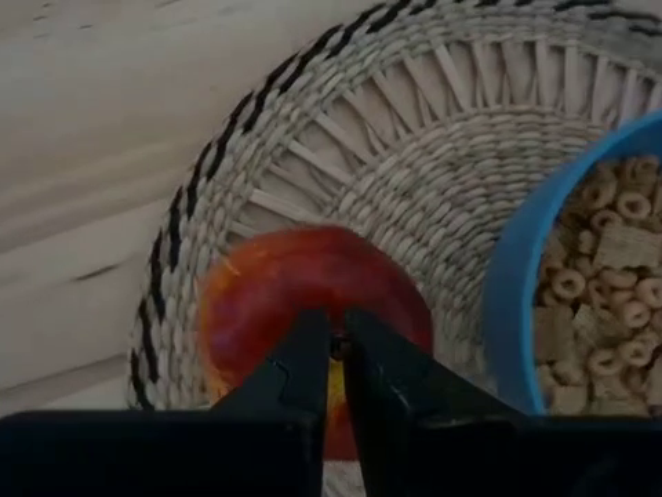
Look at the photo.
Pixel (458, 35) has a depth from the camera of 221 millimeters.
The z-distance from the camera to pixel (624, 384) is 171 millimeters.
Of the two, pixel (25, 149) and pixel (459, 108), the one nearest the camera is pixel (25, 149).
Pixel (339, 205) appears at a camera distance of 208 millimeters.
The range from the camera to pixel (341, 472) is 201 millimeters.
